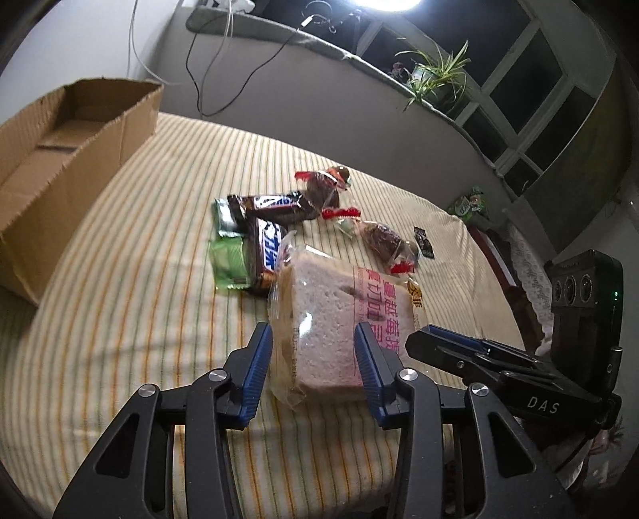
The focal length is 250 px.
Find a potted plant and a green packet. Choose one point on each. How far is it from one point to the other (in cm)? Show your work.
Potted plant: pixel (435, 83), depth ~ 48.5 cm
Green packet: pixel (225, 253), depth ~ 17.2 cm
Difference in the image plane ~ 64.3 cm
Depth difference = 48.5 - 17.2 = 31.3 cm
Distance = sqrt(difference in the image plane**2 + depth difference**2) = sqrt(64.3**2 + 31.3**2) = 71.5 cm
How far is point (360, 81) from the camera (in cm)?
52.2
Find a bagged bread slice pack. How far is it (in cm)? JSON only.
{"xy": [320, 296], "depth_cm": 13.8}
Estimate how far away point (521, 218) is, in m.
0.97
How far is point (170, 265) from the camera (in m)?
0.15
